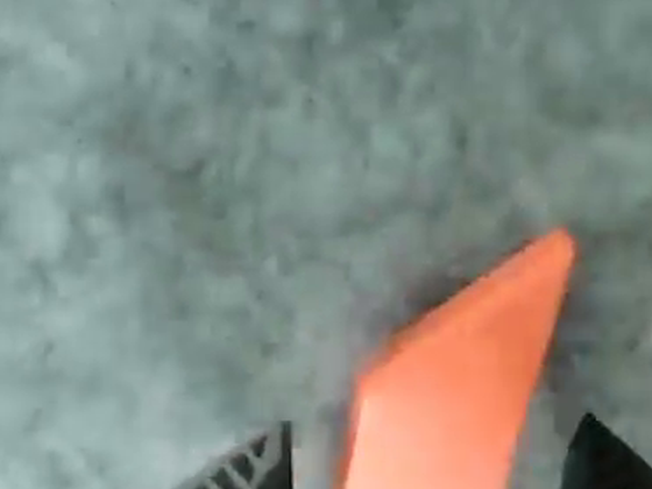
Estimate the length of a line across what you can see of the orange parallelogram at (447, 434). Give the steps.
True size ≈ 2.5 cm
Endpoints: (349, 405), (514, 455)
Size in the image = √((514 - 349)² + (455 - 405)²) = 172 px
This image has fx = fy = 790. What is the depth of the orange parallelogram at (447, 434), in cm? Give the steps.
Distance from the camera = focal length · true size / size in the image = 790 · 2.5 / 172 = 11.5 cm
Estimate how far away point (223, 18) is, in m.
0.099
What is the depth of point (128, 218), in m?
0.108
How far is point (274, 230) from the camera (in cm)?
10.9
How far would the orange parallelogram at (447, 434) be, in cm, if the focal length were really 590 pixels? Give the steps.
Distance from the camera = focal length · true size / size in the image = 590 · 2.5 / 172 = 8.6 cm
